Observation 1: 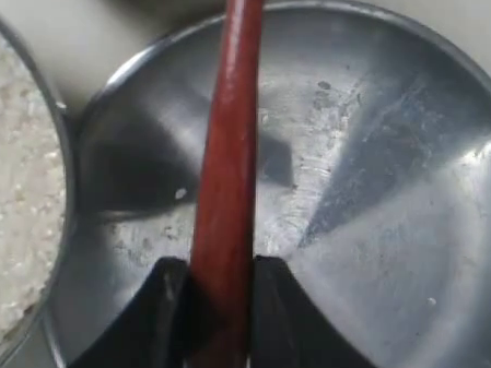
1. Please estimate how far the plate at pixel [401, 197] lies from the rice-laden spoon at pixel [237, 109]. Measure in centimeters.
13.9 centimeters.
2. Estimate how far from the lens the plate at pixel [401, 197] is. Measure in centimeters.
22.8 centimeters.
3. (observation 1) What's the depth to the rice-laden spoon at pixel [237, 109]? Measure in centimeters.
10.7 centimeters.
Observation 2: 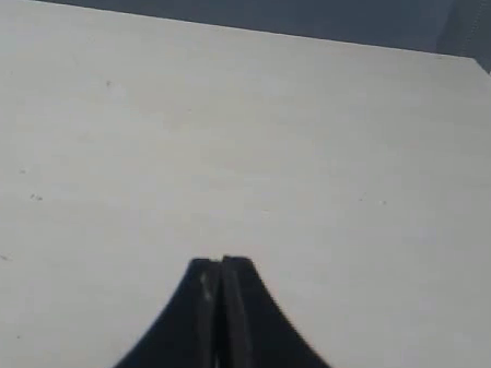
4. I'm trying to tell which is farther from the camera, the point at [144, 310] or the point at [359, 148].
The point at [359, 148].
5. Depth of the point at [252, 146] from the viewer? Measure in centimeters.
47.0 centimeters.
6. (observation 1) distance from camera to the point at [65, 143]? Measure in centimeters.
14.8 centimeters.
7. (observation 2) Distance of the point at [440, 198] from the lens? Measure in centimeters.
45.8 centimeters.
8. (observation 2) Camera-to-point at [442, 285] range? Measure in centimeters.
37.9 centimeters.
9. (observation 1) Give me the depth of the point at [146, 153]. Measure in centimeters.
20.9 centimeters.
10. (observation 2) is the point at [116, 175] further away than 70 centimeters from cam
No.
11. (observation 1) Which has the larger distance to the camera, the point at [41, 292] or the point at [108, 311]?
The point at [108, 311].
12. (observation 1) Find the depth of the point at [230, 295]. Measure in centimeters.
10.8 centimeters.
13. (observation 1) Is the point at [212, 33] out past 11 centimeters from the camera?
Yes.
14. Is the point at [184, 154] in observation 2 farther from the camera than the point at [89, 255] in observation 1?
Yes.
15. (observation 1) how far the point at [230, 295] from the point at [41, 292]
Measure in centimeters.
7.7 centimeters.
